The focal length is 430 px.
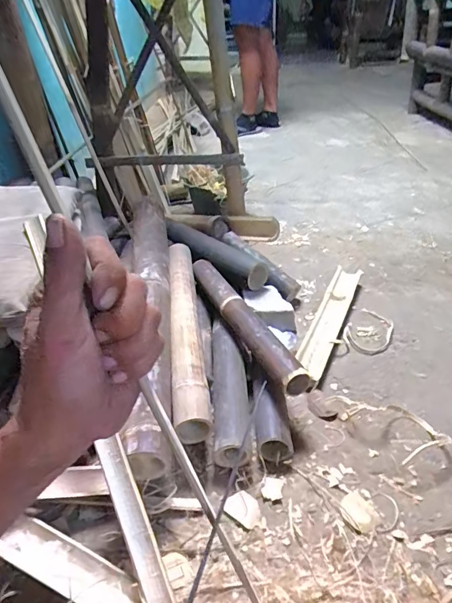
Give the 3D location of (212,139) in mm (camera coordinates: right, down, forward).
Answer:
(-79, -946, 2546)

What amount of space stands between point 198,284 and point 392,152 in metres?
1.39

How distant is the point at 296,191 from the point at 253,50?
1.05 m

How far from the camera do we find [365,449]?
0.77m

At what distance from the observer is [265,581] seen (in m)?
0.59

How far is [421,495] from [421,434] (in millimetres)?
120

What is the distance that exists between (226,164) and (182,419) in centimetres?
81.2

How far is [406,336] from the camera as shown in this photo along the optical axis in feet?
3.29

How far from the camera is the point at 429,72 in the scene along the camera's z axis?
2342 mm

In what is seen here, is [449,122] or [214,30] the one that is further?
[449,122]

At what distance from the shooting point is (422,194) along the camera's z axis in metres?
1.61

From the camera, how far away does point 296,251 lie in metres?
1.36

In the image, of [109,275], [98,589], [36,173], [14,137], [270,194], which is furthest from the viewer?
[270,194]

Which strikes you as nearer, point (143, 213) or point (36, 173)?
point (143, 213)

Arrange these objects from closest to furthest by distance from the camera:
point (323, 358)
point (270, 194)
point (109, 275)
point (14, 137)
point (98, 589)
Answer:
point (109, 275)
point (98, 589)
point (323, 358)
point (14, 137)
point (270, 194)

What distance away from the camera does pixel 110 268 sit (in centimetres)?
25.4

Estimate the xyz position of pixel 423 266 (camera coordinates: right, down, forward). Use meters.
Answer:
(0.574, -0.101, 1.267)

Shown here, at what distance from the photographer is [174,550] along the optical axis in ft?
2.13

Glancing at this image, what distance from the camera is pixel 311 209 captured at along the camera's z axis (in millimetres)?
1619

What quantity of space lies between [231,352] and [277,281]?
296mm

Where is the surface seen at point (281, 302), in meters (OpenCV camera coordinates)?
(0.132, 0.003, 1.028)

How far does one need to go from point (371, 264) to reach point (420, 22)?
173.2 cm

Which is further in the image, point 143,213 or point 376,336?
point 143,213
